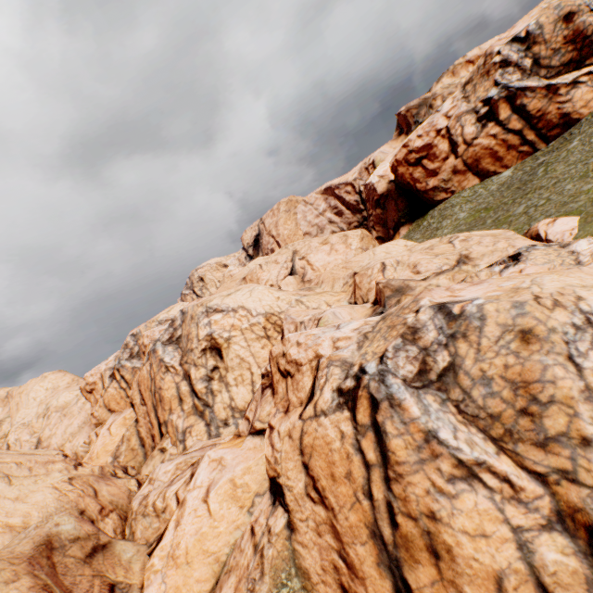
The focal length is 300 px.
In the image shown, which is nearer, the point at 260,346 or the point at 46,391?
the point at 260,346

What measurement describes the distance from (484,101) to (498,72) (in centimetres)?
315

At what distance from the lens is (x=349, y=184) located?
6906 cm

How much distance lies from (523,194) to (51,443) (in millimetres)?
65731

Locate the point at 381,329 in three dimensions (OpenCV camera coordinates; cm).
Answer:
(307, 119, 1074)

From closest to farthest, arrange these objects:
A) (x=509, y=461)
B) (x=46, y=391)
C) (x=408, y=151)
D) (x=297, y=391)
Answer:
(x=509, y=461)
(x=297, y=391)
(x=408, y=151)
(x=46, y=391)

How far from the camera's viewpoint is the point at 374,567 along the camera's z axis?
26.5 ft

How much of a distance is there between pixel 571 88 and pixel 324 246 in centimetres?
3204

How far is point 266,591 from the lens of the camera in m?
9.80

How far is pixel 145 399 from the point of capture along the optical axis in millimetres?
32562

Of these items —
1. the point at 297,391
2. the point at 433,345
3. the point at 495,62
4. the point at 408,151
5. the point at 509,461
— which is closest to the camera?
the point at 509,461

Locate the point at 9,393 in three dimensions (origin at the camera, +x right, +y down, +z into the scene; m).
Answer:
(-57.00, 19.25, 58.94)

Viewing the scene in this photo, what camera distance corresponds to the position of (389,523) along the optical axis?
7.73 meters

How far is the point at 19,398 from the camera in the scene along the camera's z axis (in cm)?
5331

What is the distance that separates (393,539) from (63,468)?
20569 millimetres

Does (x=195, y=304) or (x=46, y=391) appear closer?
(x=195, y=304)

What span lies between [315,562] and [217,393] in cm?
1820

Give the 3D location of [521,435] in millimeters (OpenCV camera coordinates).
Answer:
(5071, 3147, 6691)

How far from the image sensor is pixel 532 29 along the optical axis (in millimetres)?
34312

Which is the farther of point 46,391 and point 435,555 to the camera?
point 46,391

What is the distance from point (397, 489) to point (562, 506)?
3.33 m

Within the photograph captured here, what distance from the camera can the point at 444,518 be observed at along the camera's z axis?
6805 mm

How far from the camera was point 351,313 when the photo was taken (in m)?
22.5
